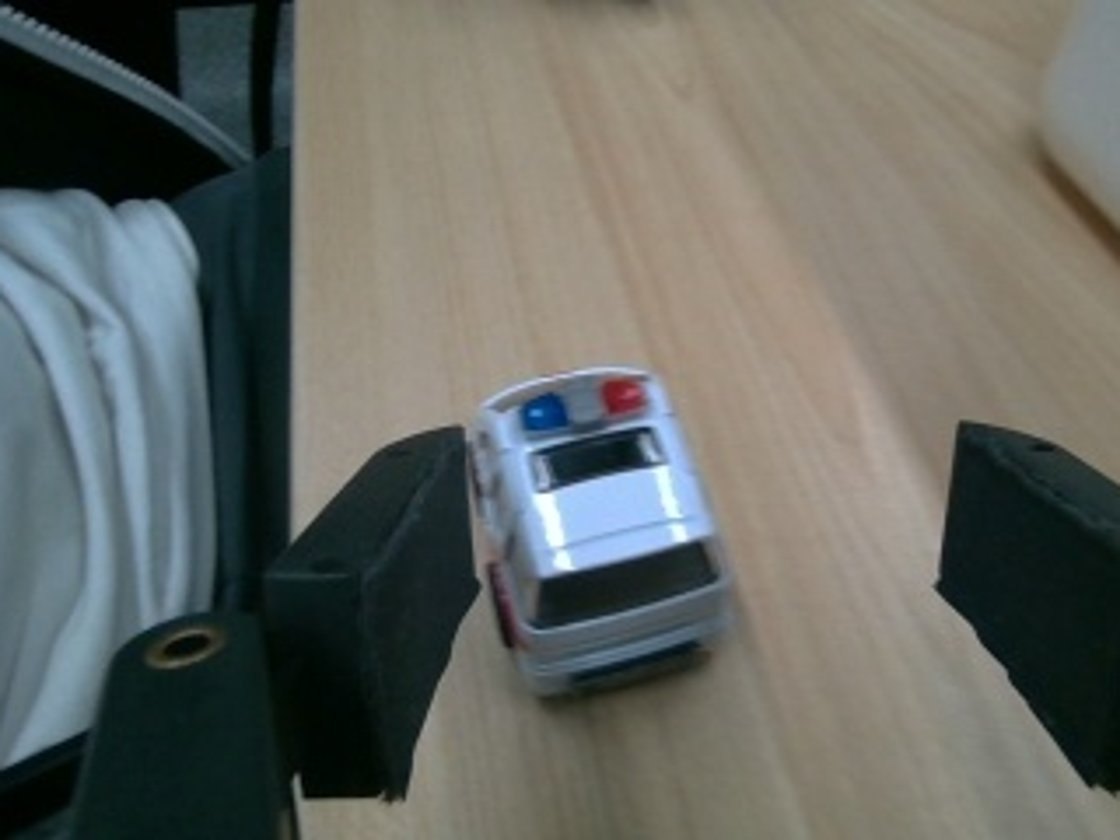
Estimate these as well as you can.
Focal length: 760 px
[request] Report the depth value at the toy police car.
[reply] roughly 11.5 cm
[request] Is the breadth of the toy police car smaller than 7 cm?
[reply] yes
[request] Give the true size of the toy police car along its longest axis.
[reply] roughly 5.3 cm
